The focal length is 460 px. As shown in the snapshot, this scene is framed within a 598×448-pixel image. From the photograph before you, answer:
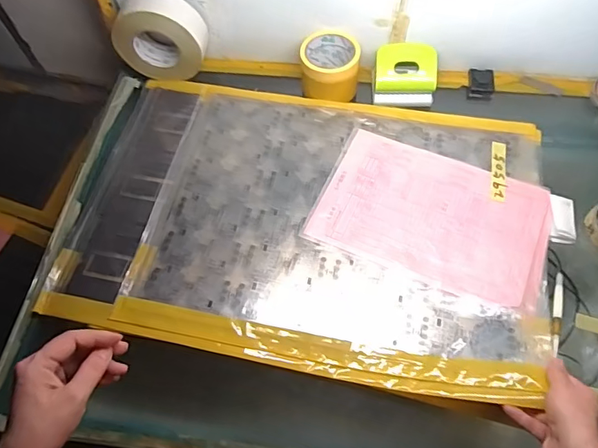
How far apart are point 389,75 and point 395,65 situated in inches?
0.68

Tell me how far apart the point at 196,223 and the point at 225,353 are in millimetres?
195

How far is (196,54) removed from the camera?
2.535 feet

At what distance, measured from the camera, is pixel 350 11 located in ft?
2.474

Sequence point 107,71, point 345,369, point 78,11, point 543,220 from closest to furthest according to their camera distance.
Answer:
point 345,369
point 543,220
point 78,11
point 107,71

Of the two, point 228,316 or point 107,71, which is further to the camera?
point 107,71

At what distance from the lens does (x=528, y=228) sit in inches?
25.85

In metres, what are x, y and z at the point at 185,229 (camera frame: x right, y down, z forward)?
(-0.165, 0.008, 0.679)

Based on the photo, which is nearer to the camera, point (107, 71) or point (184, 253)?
point (184, 253)

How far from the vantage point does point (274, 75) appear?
0.831m

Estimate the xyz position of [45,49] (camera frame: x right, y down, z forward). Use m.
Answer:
(-0.516, -0.356, 0.945)

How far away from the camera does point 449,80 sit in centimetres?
80.7

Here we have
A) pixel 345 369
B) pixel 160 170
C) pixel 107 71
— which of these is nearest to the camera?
pixel 345 369

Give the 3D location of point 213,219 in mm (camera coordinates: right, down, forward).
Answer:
(-126, -6, 686)

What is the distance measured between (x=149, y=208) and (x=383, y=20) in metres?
0.475

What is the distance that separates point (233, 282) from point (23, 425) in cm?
30.9

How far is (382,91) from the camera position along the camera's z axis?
77.3cm

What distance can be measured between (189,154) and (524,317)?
535 millimetres

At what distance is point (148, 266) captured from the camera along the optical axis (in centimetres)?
65.3

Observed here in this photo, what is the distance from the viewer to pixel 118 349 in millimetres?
440

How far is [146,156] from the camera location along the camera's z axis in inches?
29.69

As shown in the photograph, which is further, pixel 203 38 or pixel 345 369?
pixel 203 38

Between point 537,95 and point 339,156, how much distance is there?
1.200 ft
